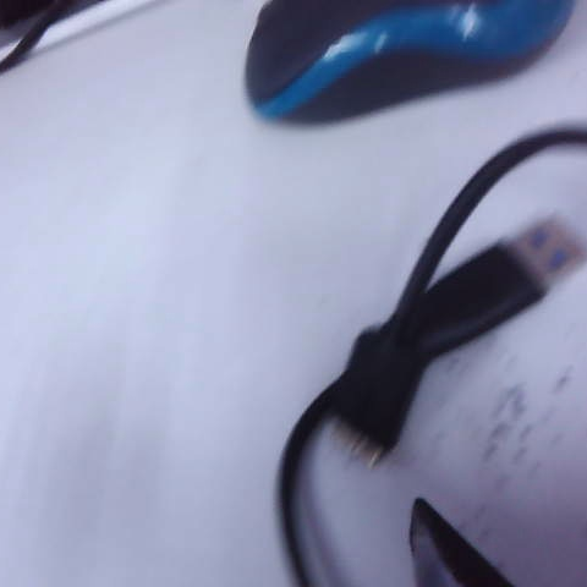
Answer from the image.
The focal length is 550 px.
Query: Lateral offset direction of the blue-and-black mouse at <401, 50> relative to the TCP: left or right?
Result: Right.
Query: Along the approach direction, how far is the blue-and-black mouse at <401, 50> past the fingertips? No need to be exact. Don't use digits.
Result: Ten centimetres.
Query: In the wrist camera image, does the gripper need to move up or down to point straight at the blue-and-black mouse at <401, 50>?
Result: Up.
